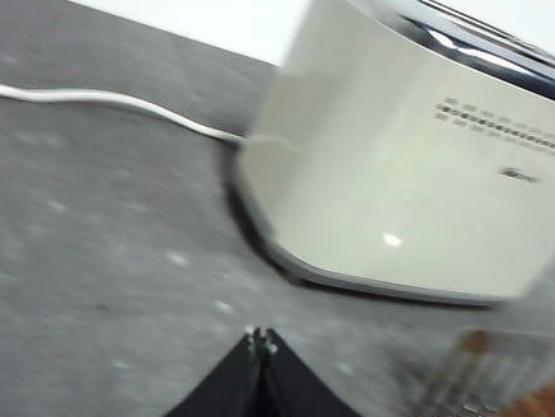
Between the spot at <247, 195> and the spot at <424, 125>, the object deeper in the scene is the spot at <247, 195>.
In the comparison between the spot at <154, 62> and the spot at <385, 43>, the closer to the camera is the spot at <385, 43>.
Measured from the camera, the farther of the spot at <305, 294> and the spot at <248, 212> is the spot at <248, 212>.
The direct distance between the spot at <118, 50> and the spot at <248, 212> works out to twenty-eight centimetres.
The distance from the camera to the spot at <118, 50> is sixty-two centimetres.
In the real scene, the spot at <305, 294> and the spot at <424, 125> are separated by thirteen centimetres, point to point.
